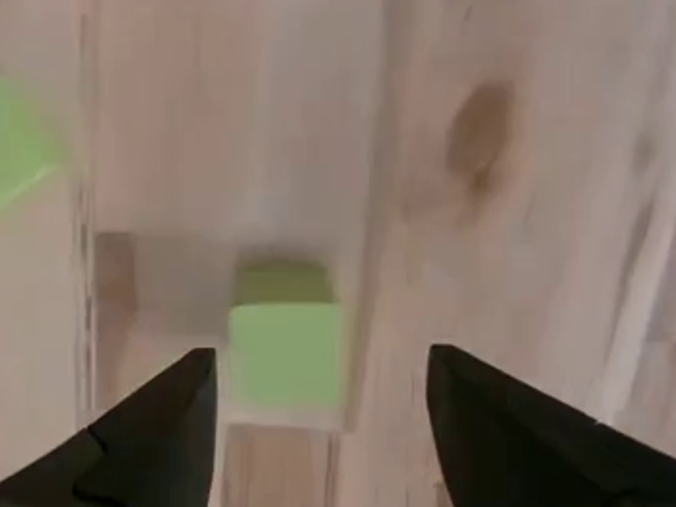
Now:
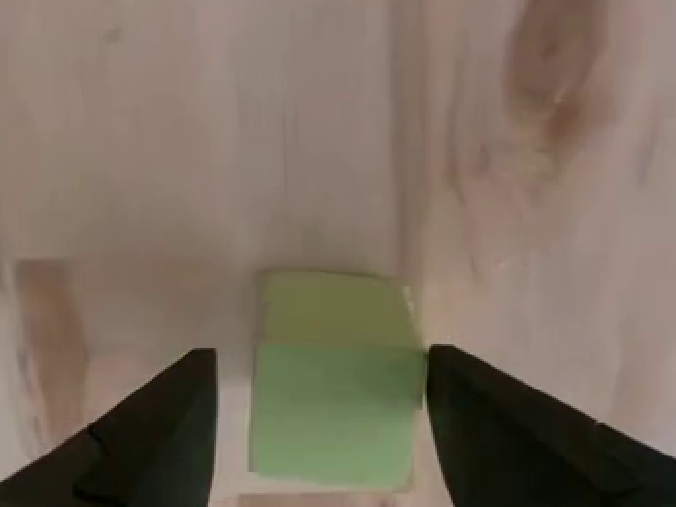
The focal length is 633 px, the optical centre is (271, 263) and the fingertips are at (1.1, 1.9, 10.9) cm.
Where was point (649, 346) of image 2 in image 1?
[523, 339]
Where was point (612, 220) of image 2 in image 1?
[505, 251]
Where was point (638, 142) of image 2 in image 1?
[524, 203]
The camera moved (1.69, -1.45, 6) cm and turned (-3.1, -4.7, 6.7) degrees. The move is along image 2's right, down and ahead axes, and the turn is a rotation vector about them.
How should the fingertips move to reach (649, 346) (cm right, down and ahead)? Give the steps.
In image 1: (523, 339)
Lens distortion: small
With the camera's turn undone = (523, 339) rotated by (3.1, 4.7, -6.7) degrees = (590, 273)
Disparity in y = 273 - 346 = -73 px
Pixels from centre = 273 - 263 = 10 px
Depth = (focal length · move down - pixels from centre · move ahead) / disparity = (633 · (-1.45) - 10 · 6) / (-73) = (-917.85 - 60) / (-73) = -977.85 / (-73) = 13.4 cm
Right of the camera = (x - centre x) · depth / focal length = (649 - 271) · 13.4 / 633 = 8.0 cm
Down from the camera = (y - centre y) · depth / focal length = (346 - 263) · 13.4 / 633 = 1.8 cm
Offset = (right, down, depth) - fingertips = (8.0, 1.8, 13.4) - (1.1, 1.9, 10.9) = (6.9, -0.1, 2.5) cm
Is that point where the fingertips would close? no
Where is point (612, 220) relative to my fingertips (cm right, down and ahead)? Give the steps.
In image 1: (505, 251)
Lens distortion: small
With the camera's turn undone = (505, 251) rotated by (3.1, 4.7, -6.7) degrees = (562, 184)
Disparity in x = 562 - 612 = -50 px
Pixels from centre = 562 - 271 = 291 px
Depth = (focal length · move right - pixels from centre · move ahead) / disparity = (633 · 1.69 - 291 · 6) / (-50) = (1069.77 - 1746) / (-50) = -676.23 / (-50) = 13.5 cm
Right of the camera = (x - centre x) · depth / focal length = (612 - 271) · 13.5 / 633 = 7.3 cm
Down from the camera = (y - centre y) · depth / focal length = (220 - 263) · 13.5 / 633 = -0.9 cm
Offset = (right, down, depth) - fingertips = (7.3, -0.9, 13.5) - (1.1, 1.9, 10.9) = (6.2, -2.8, 2.6) cm
Is that point where the fingertips would close? no
